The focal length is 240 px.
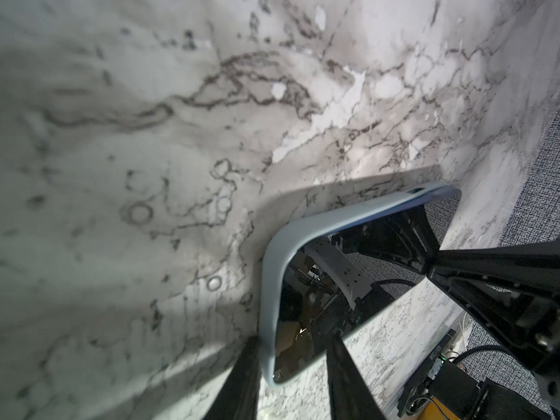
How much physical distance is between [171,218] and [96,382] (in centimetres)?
4.5

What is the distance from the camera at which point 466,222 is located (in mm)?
249

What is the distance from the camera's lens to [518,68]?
0.626ft

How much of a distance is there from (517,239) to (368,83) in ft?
2.200

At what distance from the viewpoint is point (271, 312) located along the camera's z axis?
84 mm

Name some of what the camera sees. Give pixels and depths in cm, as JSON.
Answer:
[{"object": "pale case", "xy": [275, 262], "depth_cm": 7.9}]

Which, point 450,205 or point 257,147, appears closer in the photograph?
point 257,147

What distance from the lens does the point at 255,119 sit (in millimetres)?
67

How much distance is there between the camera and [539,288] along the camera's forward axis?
123mm

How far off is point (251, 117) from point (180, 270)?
0.147ft

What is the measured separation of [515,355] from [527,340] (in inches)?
0.48

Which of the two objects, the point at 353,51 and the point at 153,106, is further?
the point at 353,51

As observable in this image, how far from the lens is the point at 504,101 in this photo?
196mm

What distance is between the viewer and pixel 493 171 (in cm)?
25.3

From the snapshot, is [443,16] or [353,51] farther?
[443,16]

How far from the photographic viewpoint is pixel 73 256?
5.2 cm

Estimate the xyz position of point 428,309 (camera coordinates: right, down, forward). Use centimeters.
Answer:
(17.8, 11.1, 26.9)

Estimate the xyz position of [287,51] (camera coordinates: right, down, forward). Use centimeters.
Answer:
(0.2, -4.1, 6.6)
